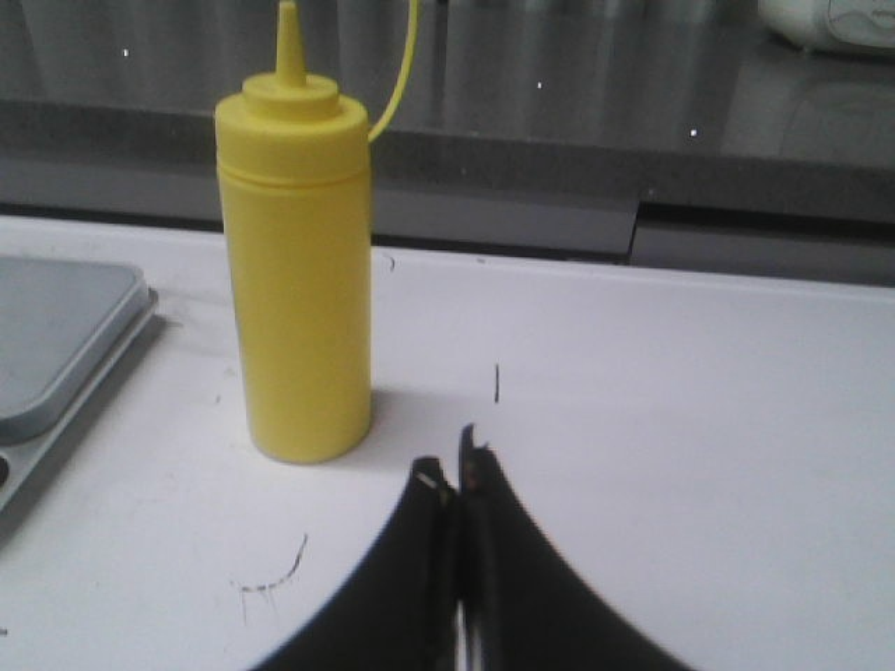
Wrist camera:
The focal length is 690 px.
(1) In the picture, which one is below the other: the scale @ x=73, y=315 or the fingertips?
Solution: The fingertips appear below the scale @ x=73, y=315 in the picture.
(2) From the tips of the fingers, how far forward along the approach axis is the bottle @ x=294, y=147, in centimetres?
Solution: 16.5 cm ahead.
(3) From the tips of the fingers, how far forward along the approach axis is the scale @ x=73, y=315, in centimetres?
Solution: 25.1 cm ahead.
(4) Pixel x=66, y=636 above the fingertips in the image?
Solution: No.
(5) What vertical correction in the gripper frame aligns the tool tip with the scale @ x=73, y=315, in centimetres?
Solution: In the gripper's own frame, the vertical correction needed to align with the scale @ x=73, y=315 is 5.8 cm down.
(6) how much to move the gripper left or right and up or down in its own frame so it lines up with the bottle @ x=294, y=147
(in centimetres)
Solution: The alignment correction needed for the bottle @ x=294, y=147 in the end effector's frame is 6.0 cm left and 4.1 cm up.
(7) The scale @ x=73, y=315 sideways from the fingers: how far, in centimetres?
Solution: Close to 20.3 cm left.
